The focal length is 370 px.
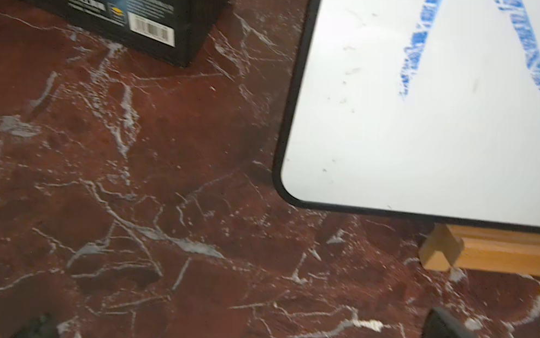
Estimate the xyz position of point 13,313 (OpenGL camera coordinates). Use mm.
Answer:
(-157, -82, -224)

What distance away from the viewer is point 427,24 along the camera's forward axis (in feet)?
0.597

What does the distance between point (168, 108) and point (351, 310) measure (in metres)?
0.202

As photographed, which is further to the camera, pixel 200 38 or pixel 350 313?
pixel 200 38

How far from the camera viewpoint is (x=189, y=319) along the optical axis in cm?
24.6

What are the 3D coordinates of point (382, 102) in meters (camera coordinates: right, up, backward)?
(0.061, 0.035, -0.204)

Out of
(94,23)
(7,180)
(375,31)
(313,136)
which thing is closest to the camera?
(375,31)

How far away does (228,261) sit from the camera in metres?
0.266

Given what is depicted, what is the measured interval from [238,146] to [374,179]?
0.119 meters

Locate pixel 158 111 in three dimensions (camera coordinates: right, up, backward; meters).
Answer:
(-0.097, 0.047, -0.306)

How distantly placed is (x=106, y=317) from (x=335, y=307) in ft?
0.494

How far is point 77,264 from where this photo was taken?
0.243 meters

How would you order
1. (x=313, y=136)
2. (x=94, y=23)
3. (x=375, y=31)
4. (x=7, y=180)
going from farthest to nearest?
1. (x=94, y=23)
2. (x=7, y=180)
3. (x=313, y=136)
4. (x=375, y=31)

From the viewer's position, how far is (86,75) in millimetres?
306

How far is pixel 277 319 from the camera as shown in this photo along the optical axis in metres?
0.259

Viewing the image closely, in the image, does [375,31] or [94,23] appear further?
[94,23]

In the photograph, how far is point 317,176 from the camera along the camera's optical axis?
0.750 ft

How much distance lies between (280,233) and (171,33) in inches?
6.81

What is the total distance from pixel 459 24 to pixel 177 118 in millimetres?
214

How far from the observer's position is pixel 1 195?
0.819 ft

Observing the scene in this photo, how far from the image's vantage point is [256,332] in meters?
0.252

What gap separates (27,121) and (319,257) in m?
0.248

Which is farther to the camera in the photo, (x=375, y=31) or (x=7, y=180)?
(x=7, y=180)
